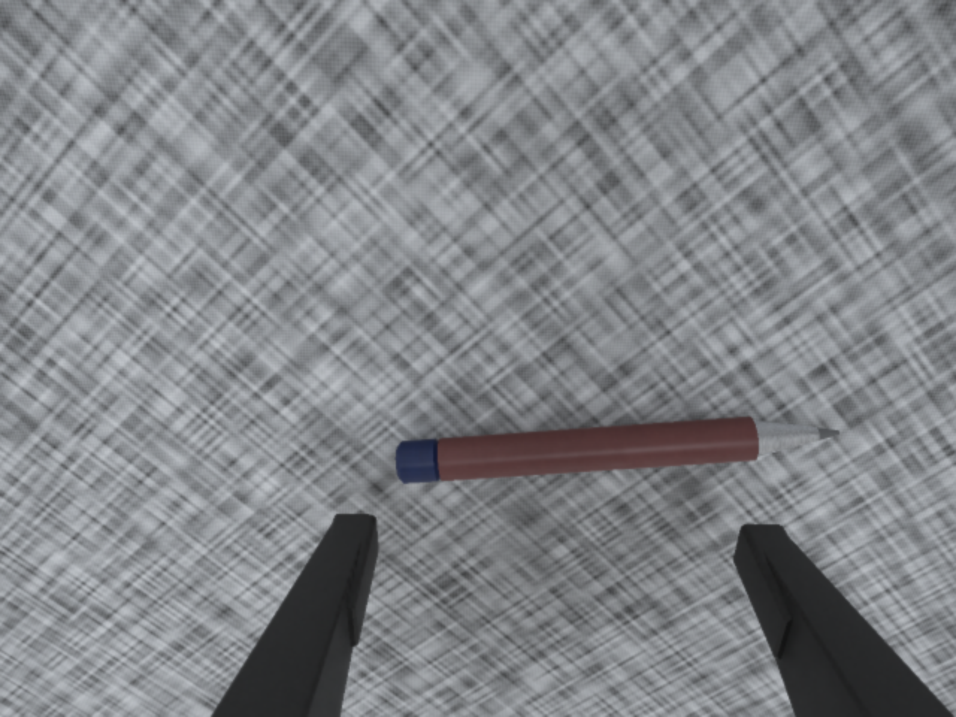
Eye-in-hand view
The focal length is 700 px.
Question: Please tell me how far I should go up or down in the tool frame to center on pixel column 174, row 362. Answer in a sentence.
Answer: That's 2.0cm up, gripper frame.

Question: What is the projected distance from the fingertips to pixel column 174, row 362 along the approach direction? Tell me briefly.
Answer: Roughly 3.2cm.

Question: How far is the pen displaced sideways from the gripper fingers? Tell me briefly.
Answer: 1.0cm right, more or less.

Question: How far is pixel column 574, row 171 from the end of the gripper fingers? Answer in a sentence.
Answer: That's about 7.0cm.

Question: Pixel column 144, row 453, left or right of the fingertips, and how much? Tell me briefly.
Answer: Roughly 9.5cm left.

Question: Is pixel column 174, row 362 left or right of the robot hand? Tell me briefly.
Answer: Easy: left.

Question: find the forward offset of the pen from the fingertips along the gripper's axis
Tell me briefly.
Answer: Around 2.2cm forward.

